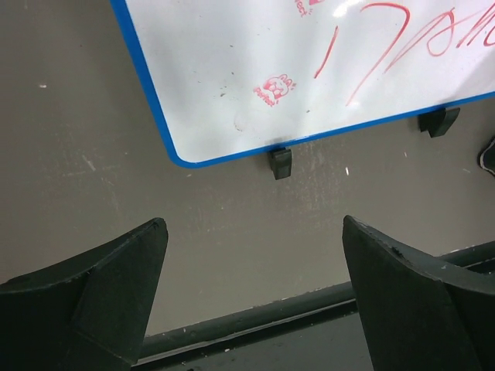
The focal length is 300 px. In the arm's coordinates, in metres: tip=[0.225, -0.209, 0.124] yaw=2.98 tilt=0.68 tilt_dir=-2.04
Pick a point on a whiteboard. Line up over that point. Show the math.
Whiteboard: at (253, 76)
Spot straight below the gripper: (223, 179)
Error right in the picture: about 0.010 m
Error up in the picture: about 0.075 m
Picture right, in the arm's axes = (cos(yaw), sin(yaw)) = (cos(2.98), sin(2.98)) = (-0.987, 0.161)
Picture up, in the arm's axes = (-sin(yaw), cos(yaw)) = (-0.161, -0.987)
Move = error right * picture right + error up * picture up = 0.010 * (-0.987, 0.161) + 0.075 * (-0.161, -0.987) = (-0.022, -0.072) m
Target = tip + move = (0.225, -0.209) + (-0.022, -0.072) = (0.203, -0.281) m
Length of the move = sqrt((-0.022)^2 + (-0.072)^2) = 0.075 m
Already lined up (within 0.02 m)? 0.075 >= 0.02, so no
